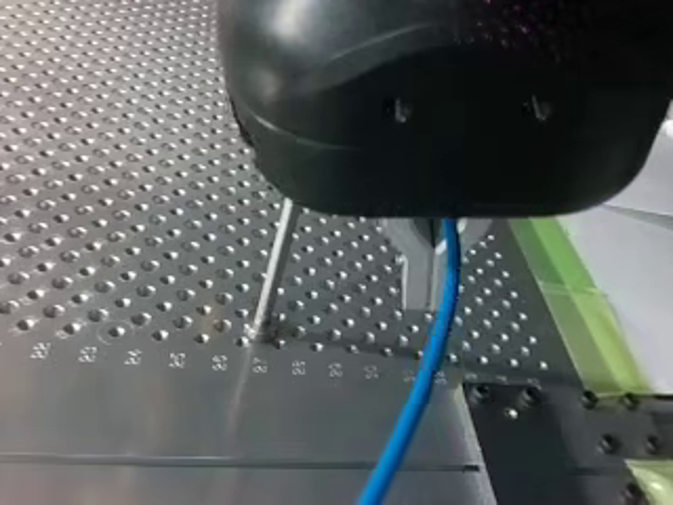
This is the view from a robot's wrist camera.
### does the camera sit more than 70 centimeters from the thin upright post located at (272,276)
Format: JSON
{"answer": false}

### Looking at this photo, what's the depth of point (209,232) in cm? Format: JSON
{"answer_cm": 39.2}

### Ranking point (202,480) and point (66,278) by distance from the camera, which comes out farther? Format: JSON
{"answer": "point (66,278)"}

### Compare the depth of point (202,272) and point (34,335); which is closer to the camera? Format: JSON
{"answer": "point (34,335)"}

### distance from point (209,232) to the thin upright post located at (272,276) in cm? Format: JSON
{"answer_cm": 9.1}

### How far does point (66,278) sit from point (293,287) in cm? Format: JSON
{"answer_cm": 11.9}

